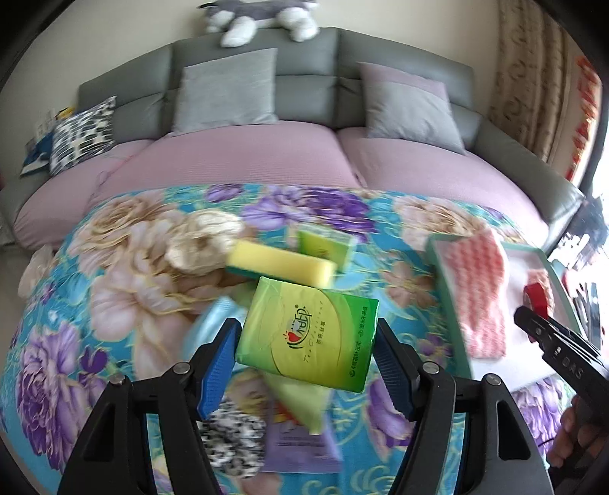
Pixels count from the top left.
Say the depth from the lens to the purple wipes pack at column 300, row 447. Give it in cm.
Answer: roughly 14.2 cm
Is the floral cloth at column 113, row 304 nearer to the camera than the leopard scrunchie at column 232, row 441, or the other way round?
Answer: the leopard scrunchie
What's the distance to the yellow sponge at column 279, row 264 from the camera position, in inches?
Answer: roughly 7.8 in
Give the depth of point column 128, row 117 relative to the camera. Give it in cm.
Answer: roughly 72.1 cm
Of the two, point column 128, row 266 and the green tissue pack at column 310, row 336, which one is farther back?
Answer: point column 128, row 266
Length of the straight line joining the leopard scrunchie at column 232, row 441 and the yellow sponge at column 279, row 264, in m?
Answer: roughly 0.162 m
